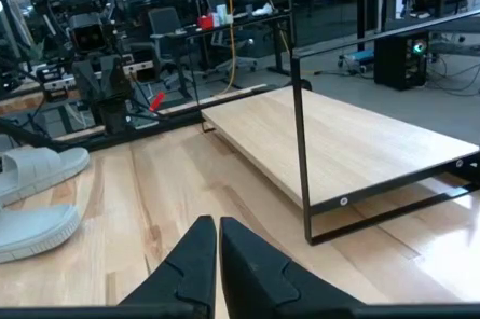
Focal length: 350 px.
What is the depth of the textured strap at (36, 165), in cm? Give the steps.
Actual size ~ 10.3 cm
Endpoints: (2, 167), (61, 165)
Apparent size = sqrt((61 - 2)**2 + (167 - 165)**2) = 59 px
Depth = focal length * actual size / apparent size = 350 * 10.3 / 59 = 61.1 cm
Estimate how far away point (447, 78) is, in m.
3.25
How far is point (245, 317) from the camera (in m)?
0.07
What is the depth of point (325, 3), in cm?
478.2
